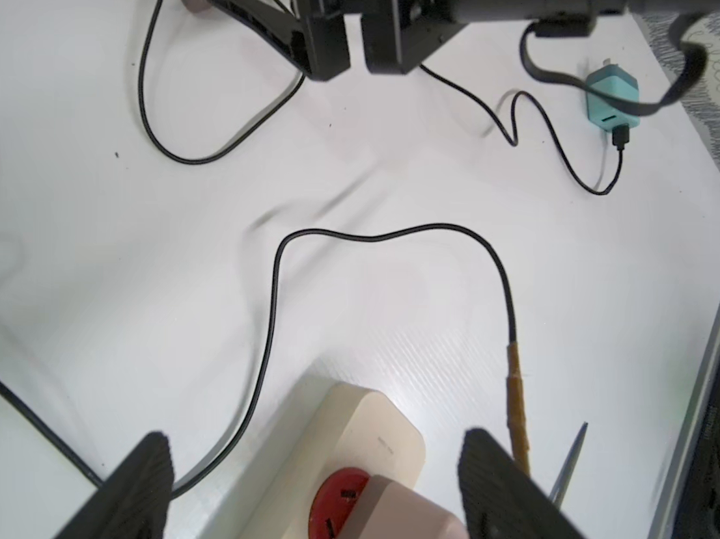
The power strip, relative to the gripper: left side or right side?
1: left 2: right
2
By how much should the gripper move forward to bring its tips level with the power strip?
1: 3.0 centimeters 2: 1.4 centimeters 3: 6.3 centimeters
3
